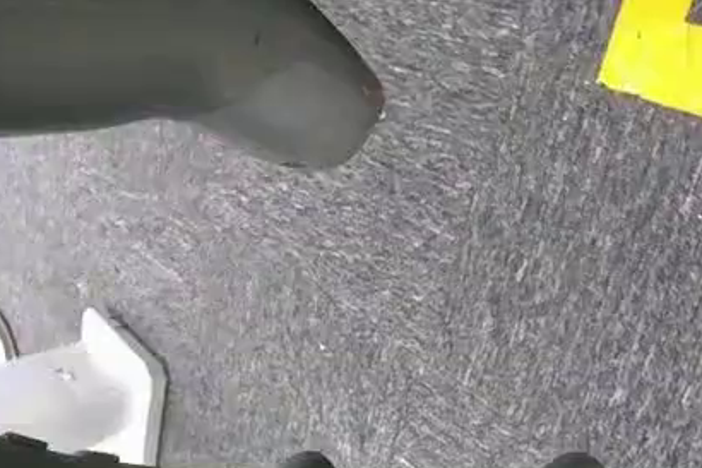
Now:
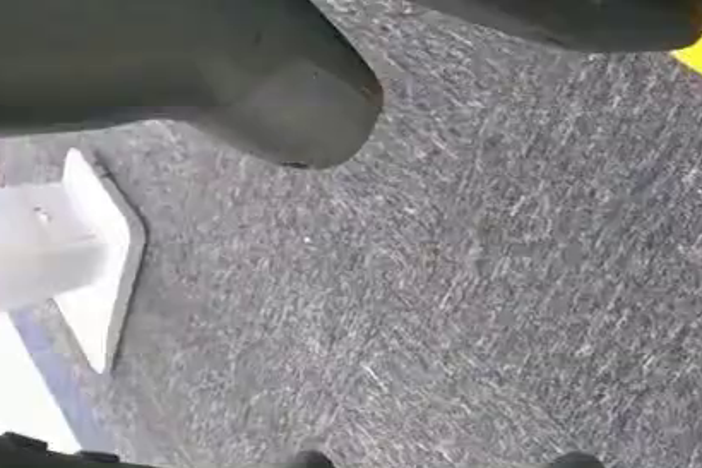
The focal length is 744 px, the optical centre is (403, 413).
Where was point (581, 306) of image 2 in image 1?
[605, 353]
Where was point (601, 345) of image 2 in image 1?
[634, 388]
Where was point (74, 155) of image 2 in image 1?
[90, 314]
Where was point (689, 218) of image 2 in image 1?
[695, 245]
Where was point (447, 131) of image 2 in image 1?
[440, 215]
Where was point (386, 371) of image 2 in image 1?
[421, 459]
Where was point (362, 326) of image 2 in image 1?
[390, 420]
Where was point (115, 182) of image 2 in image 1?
[130, 331]
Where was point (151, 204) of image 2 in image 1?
[167, 345]
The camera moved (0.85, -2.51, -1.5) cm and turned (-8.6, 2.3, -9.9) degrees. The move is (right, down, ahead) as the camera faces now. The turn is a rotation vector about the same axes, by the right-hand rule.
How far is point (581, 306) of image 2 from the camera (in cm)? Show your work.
In image 1: (605, 353)
Lens distortion: small
Corrected for the turn = (605, 353) rotated by (8.6, -2.3, 9.9) degrees = (594, 274)
Shift in y = 274 − 306 = -32 px
Pixels from centre = 274 − 413 = -139 px
Depth = (focal length × move down − pixels from centre × move ahead) ÷ shift = (744 × (-2.51) − (-139) × (-1.5)) ÷ (-32) = (-1867.44 − 208.5) ÷ (-32) = -2075.94 ÷ (-32) = 64.9 cm
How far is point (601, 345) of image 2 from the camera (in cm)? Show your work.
In image 1: (634, 388)
Lens distortion: small
Corrected for the turn = (634, 388) rotated by (8.6, -2.3, 9.9) degrees = (615, 314)
Shift in y = 314 − 345 = -31 px
Pixels from centre = 314 − 413 = -99 px
Depth = (focal length × move down − pixels from centre × move ahead) ÷ shift = (744 × (-2.51) − (-99) × (-1.5)) ÷ (-31) = (-1867.44 − 148.5) ÷ (-31) = -2015.94 ÷ (-31) = 65.0 cm
